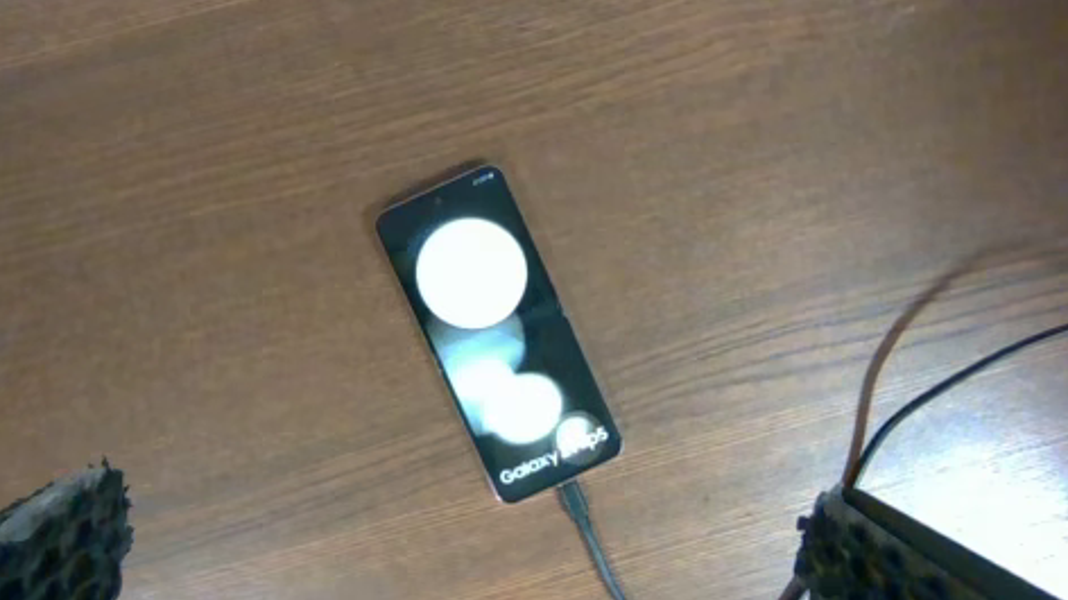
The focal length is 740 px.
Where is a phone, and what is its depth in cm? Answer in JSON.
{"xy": [458, 241], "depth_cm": 37.7}
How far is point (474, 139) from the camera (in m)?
0.385
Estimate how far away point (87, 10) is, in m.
0.383
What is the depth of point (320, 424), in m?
0.385
